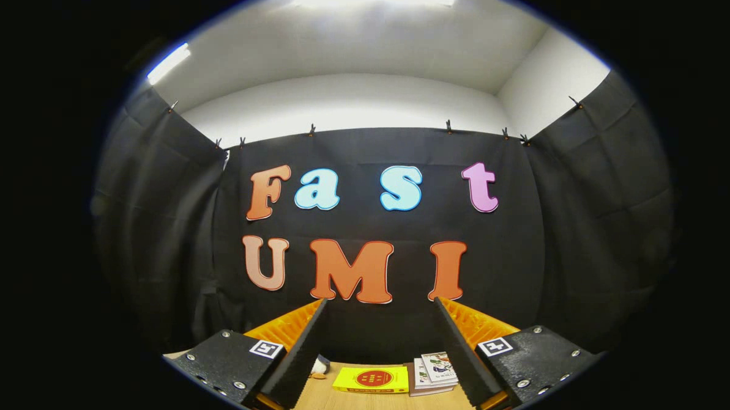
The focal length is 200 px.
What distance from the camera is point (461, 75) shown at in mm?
1845

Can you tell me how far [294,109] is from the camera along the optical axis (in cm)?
166.5

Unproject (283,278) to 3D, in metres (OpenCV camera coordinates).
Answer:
(-0.428, 0.422, 0.910)

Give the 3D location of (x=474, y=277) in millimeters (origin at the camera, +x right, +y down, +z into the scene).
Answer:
(504, 379, 772)

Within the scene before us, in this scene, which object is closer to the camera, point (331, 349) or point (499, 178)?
point (331, 349)

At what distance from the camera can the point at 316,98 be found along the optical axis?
5.649 feet

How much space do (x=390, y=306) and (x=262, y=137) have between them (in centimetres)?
178.8

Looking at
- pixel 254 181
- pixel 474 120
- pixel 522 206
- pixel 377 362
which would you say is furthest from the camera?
pixel 474 120

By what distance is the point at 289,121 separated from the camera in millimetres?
1614

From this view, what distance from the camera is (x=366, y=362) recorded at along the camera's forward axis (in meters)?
0.678

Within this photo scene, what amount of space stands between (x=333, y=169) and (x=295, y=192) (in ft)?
0.819

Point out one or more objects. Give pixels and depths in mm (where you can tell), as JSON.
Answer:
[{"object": "red disc", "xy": [371, 379]}, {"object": "pale wooden counter", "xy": [376, 408]}, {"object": "small white soft toy", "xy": [319, 367]}, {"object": "black cloth booth wall", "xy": [381, 143], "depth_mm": 1064}]

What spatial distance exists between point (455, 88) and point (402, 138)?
184.0 centimetres

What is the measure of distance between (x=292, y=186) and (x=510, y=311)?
1.396 meters

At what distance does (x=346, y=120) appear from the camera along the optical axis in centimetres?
165.3

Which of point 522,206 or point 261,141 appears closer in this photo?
point 522,206

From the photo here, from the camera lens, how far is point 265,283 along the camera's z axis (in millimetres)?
915

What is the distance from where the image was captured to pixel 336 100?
5.667 feet
